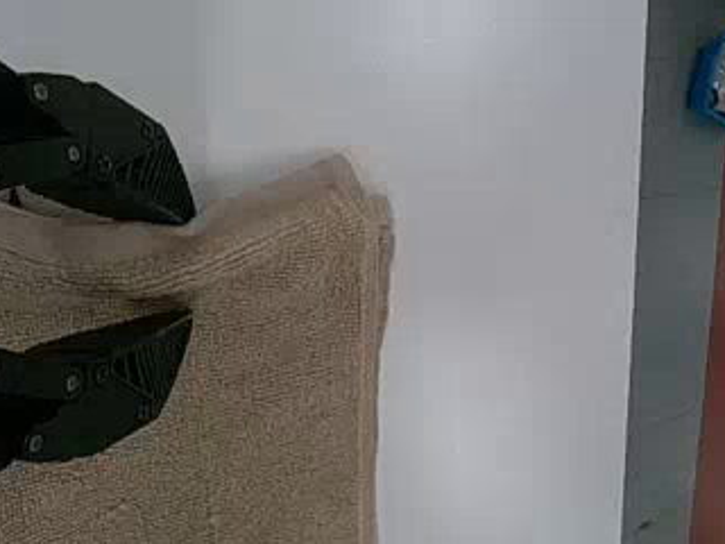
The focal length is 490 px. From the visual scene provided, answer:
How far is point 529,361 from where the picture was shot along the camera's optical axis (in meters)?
0.296

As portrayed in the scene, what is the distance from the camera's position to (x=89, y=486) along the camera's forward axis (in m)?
0.195

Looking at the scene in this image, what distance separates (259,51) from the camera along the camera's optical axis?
0.199 metres

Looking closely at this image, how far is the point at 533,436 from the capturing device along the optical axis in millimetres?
310

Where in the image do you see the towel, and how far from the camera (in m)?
[275, 372], 0.220 m

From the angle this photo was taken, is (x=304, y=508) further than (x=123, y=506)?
Yes

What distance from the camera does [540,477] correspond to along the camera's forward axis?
1.047ft

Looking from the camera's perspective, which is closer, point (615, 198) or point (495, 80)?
point (495, 80)

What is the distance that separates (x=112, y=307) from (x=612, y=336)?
0.296 meters

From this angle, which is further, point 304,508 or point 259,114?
point 304,508

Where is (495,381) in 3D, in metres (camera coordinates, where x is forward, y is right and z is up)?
(0.287, 0.077, -0.064)

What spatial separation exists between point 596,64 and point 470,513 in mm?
274

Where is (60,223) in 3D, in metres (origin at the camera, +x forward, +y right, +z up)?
(0.175, -0.109, 0.018)

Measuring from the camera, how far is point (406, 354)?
257 millimetres

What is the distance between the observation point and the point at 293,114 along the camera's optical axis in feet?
0.690

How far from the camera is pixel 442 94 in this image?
0.238 meters

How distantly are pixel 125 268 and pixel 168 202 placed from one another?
0.032m

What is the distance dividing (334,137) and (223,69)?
0.054 m
